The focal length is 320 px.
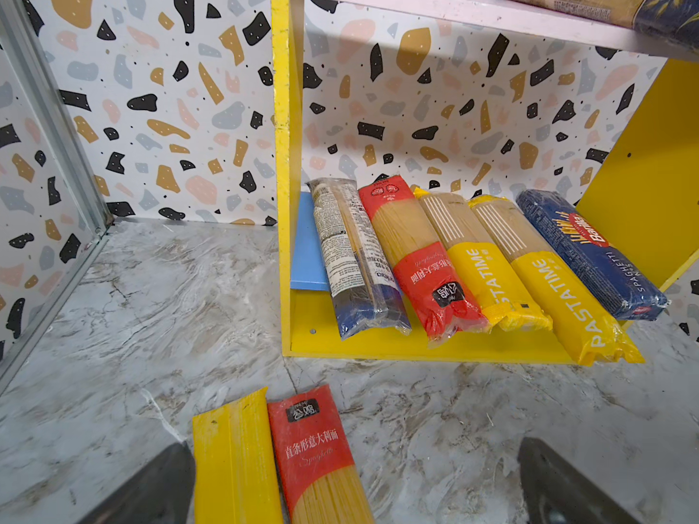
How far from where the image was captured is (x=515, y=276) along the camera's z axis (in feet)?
1.309

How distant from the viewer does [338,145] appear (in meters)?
0.646

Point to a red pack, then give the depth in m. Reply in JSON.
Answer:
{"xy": [317, 464], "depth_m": 0.345}

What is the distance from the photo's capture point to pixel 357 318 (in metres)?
0.328

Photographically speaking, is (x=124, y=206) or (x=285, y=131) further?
(x=124, y=206)

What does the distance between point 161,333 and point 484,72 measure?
2.199ft

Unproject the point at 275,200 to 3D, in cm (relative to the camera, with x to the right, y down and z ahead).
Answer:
(-15.6, -11.8, 70.0)

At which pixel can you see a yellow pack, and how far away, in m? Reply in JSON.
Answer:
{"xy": [235, 469], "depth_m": 0.337}

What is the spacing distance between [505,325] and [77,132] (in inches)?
28.82

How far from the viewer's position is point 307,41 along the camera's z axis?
53.9 centimetres

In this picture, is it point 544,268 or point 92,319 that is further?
point 92,319

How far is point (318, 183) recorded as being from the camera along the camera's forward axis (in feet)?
1.648

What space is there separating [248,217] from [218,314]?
0.258 metres

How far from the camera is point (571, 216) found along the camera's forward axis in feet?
1.647

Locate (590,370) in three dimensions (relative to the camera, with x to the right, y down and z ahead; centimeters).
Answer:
(40.2, 17.0, 52.1)

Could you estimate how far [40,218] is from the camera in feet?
1.796

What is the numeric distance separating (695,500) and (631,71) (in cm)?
65.8

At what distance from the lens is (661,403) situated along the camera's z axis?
1.611ft

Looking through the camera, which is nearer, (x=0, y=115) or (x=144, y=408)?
(x=144, y=408)
